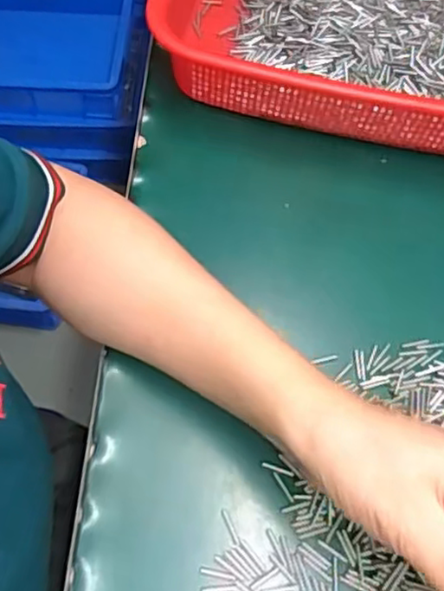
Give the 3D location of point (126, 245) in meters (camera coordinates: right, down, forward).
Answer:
(-0.054, -0.029, 0.348)

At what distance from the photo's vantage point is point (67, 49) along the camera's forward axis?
120.4 centimetres

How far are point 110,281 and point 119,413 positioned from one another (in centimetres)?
8.4

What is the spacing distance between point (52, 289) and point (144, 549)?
0.146 metres

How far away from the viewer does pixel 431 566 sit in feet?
0.897

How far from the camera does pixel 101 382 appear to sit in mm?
386

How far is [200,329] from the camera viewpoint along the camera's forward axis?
324mm

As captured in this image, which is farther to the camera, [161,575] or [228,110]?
[228,110]

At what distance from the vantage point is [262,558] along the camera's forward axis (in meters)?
0.358

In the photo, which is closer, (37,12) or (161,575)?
(161,575)

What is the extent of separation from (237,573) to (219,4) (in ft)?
1.354

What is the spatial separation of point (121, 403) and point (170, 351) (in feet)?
0.212

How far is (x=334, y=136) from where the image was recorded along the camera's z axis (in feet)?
1.509

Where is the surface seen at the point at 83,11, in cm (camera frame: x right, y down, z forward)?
(-28.0, -57.3, 117.8)

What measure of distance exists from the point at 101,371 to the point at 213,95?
0.697 feet

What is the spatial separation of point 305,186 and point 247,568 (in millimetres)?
236

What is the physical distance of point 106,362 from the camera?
1.281 feet

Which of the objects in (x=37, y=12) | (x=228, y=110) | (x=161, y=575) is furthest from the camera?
(x=37, y=12)

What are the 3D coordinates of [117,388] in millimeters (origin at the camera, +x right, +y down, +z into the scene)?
(-64, 52, 387)

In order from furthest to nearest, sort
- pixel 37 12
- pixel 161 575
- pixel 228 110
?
pixel 37 12 → pixel 228 110 → pixel 161 575

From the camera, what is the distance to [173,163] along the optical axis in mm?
447

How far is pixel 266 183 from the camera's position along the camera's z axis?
1.453 feet
